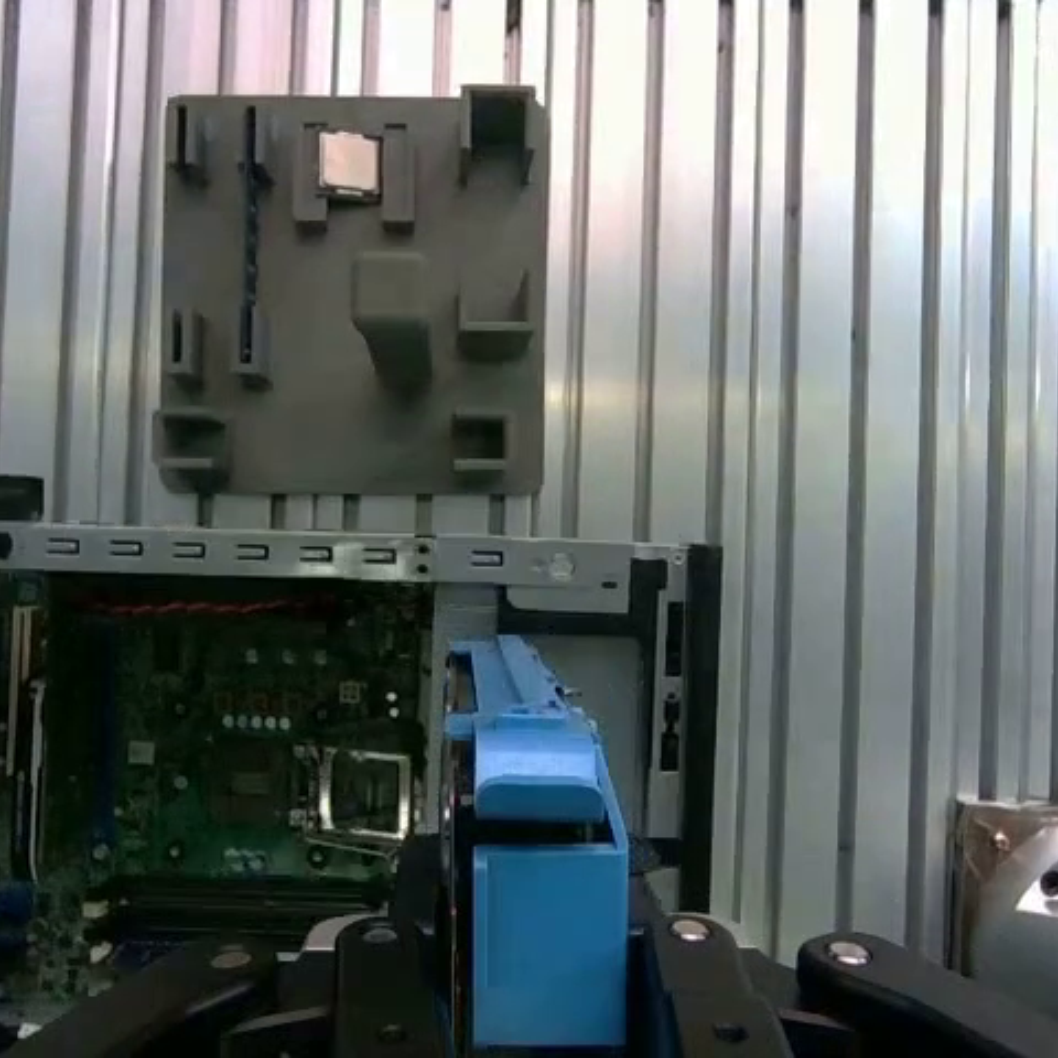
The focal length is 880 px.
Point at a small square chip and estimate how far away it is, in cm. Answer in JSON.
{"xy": [347, 162], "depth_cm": 46.7}
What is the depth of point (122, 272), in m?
0.482
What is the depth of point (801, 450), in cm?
48.7
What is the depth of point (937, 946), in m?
0.483
